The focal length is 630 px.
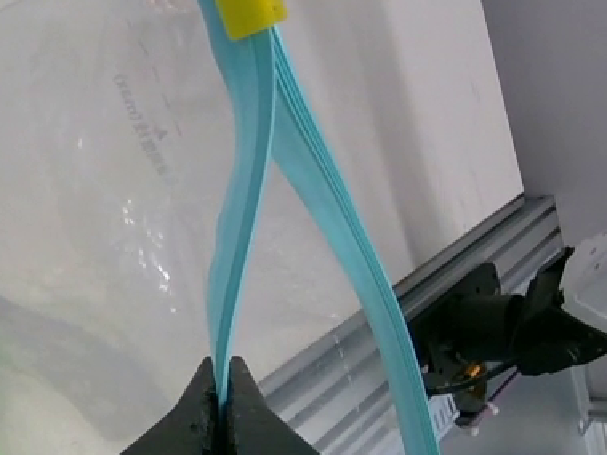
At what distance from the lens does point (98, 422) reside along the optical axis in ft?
1.044

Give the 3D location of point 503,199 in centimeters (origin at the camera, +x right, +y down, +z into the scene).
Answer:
(22.2, -3.0, 73.3)

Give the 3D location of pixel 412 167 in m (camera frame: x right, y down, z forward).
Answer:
(0.097, -0.054, 0.590)

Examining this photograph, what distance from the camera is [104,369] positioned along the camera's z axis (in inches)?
12.83

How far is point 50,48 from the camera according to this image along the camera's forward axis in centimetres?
32.7

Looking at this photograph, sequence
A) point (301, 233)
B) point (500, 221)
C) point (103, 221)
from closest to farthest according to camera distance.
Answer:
point (103, 221), point (301, 233), point (500, 221)

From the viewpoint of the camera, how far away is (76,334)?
0.315m

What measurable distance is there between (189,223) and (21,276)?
0.116 m

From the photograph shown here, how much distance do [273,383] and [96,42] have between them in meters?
0.246

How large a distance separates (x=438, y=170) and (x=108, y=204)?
37.2 cm

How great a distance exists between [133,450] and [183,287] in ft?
0.966

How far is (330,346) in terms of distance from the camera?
0.478 m

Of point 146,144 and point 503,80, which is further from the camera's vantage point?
point 503,80

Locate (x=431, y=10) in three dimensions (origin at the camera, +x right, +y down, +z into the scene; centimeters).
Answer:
(12.1, -20.9, 64.2)

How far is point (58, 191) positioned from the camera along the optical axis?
31.9 cm

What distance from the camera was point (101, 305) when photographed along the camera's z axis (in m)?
0.330

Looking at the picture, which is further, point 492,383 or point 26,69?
point 492,383

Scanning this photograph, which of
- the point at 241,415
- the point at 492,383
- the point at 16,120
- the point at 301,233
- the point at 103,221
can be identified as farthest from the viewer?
the point at 492,383

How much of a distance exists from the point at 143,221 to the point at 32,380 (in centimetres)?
11.2

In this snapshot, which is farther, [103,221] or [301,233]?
[301,233]

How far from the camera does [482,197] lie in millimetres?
696

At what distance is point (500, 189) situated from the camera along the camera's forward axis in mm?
732

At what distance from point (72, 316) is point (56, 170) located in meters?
0.078
